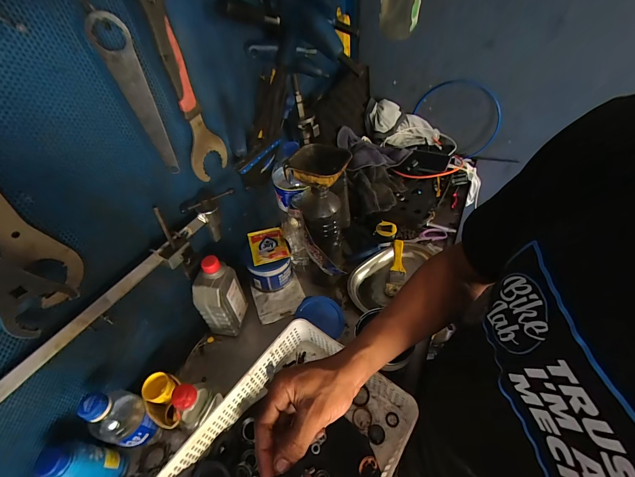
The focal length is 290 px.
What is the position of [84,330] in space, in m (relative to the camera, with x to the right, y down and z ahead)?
(-0.289, 0.114, 0.362)

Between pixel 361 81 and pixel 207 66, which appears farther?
pixel 361 81

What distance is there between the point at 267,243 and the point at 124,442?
1.321 feet

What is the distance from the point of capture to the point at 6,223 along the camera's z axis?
0.938ft

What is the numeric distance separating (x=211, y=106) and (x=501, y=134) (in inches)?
31.31

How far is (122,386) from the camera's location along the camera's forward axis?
0.45 meters

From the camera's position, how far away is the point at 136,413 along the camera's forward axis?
1.402 ft

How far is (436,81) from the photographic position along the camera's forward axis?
827 mm

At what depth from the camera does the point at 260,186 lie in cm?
63.2

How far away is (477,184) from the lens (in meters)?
0.86

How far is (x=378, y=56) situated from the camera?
31.83 inches

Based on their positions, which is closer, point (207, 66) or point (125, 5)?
point (125, 5)

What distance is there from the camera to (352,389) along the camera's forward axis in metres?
0.32

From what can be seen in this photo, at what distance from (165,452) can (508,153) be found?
3.623 ft

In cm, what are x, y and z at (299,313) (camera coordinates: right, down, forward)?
(-3.9, 16.0, 62.4)

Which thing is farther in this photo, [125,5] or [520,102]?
[520,102]

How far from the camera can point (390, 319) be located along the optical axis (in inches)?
14.80

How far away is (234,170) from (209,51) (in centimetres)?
18.8

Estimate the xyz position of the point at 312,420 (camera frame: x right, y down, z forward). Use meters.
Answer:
(-0.005, 0.185, 0.298)

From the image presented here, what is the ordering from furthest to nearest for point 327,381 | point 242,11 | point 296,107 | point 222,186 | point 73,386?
point 296,107
point 222,186
point 242,11
point 73,386
point 327,381

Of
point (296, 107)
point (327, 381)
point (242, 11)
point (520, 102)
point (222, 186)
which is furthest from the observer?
point (520, 102)

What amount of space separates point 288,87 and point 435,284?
450mm

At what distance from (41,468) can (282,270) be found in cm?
43.0
